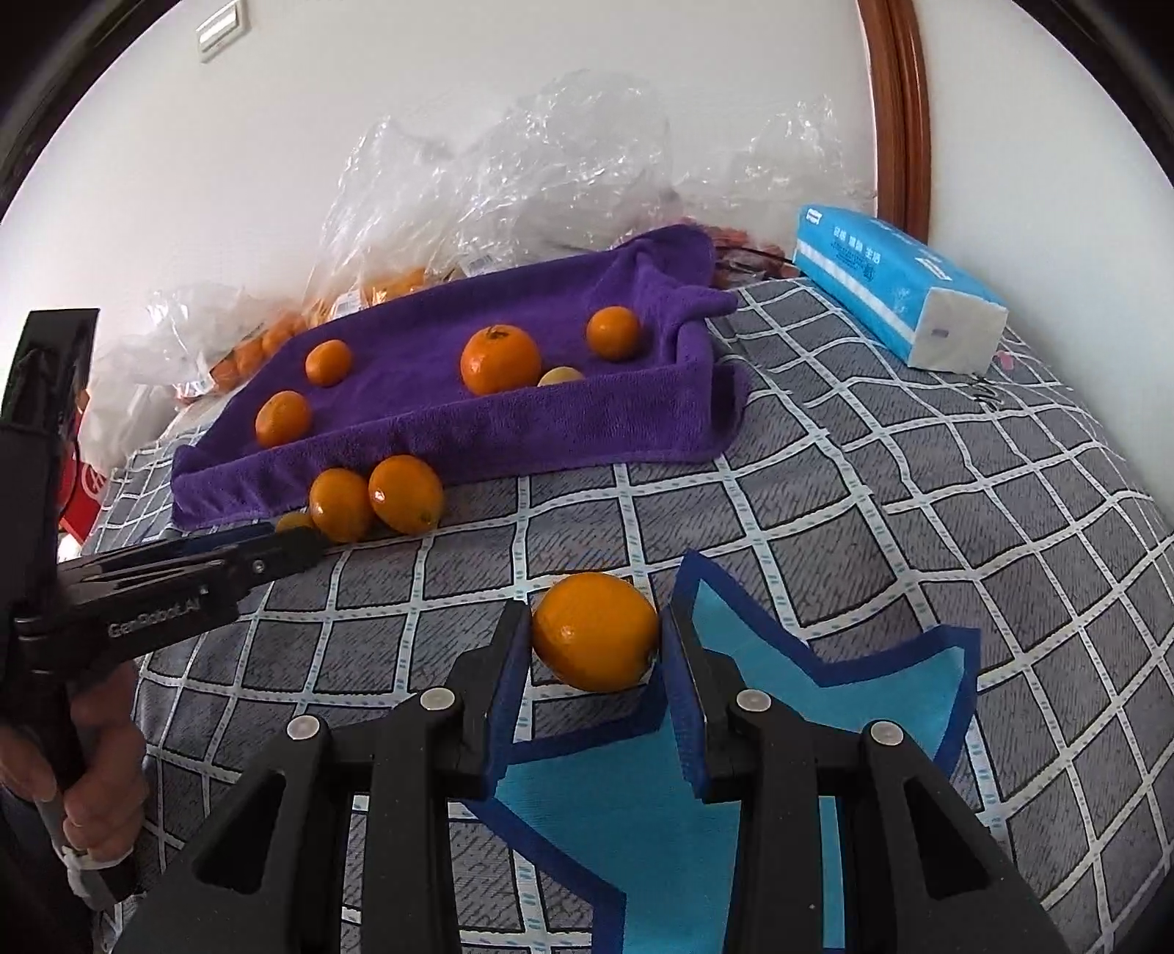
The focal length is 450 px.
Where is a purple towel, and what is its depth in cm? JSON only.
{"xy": [662, 405], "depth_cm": 17.7}
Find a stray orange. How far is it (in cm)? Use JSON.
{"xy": [596, 630], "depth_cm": 10.2}
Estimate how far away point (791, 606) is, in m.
0.132
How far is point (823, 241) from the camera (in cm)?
25.6
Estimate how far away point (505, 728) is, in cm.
7.9
